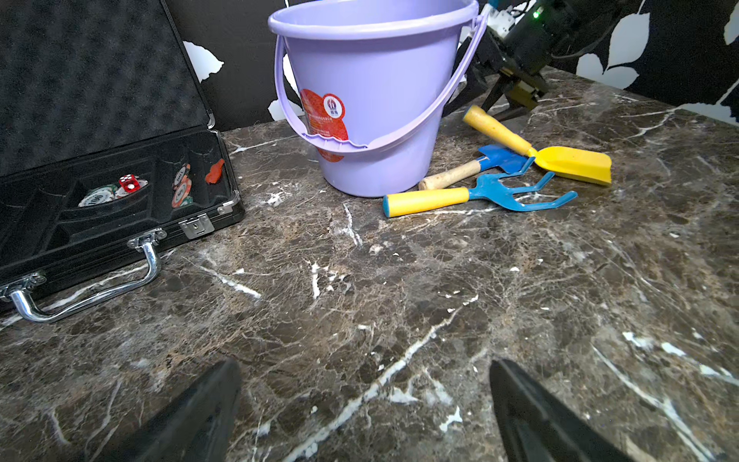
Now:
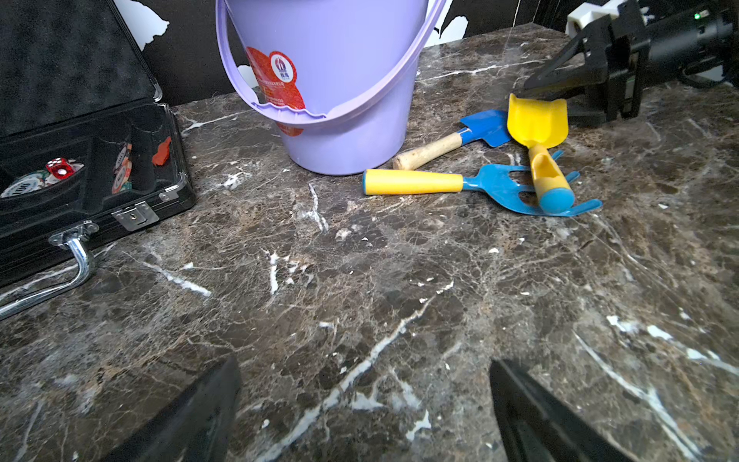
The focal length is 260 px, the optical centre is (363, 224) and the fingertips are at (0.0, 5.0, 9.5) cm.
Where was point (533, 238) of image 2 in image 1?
[551, 259]
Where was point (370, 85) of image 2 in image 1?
[406, 122]
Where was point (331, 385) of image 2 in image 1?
[370, 380]
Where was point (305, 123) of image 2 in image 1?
[347, 152]
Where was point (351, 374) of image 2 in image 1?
[388, 371]
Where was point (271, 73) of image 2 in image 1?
[322, 110]
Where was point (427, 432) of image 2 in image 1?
[458, 425]
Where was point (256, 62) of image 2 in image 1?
[309, 101]
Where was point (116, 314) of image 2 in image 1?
[179, 310]
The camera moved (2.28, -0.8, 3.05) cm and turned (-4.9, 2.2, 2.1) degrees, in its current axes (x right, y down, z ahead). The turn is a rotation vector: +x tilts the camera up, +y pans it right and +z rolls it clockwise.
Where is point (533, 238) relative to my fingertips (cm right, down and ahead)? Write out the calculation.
Same point in image 1: (551, 259)
Lens distortion: small
Without the rotation = (551, 259) rotated by (4.9, -2.2, -2.1) degrees = (536, 229)
Shift in y = 229 - 238 = -9 px, too small to triangulate
Depth by eye ≈ 23.4 cm
Right of the camera = (x - centre x) × depth / focal length = (533 - 363) × 23.4 / 260 = 15.3 cm
Down from the camera = (y - centre y) × depth / focal length = (238 - 224) × 23.4 / 260 = 1.3 cm
From the fingertips = (right, down, depth) - fingertips = (15.3, 1.3, 23.4) - (0.0, 5.0, 9.5) = (15.3, -3.7, 13.9) cm
Between the fingers? no
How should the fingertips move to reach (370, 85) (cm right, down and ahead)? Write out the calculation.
Same point in image 1: (406, 122)
Lens distortion: small
Without the rotation = (406, 122) rotated by (4.9, -2.2, -2.1) degrees = (393, 95)
Shift in x = 393 - 370 = 23 px
Pixels from centre = 393 - 363 = 30 px
Depth = (focal length × move right - pixels from centre × move ahead) / shift = (260 × 2.28 - 30 × 3.05) / 23 = (592.8 - 91.5) / 23 = 501.3 / 23 = 21.8 cm
Right of the camera ≈ 0.6 cm
Down from the camera ≈ -10.9 cm
From the fingertips = (right, down, depth) - fingertips = (0.6, -10.9, 21.8) - (0.0, 5.0, 9.5) = (0.6, -15.9, 12.3) cm
Between the fingers? no
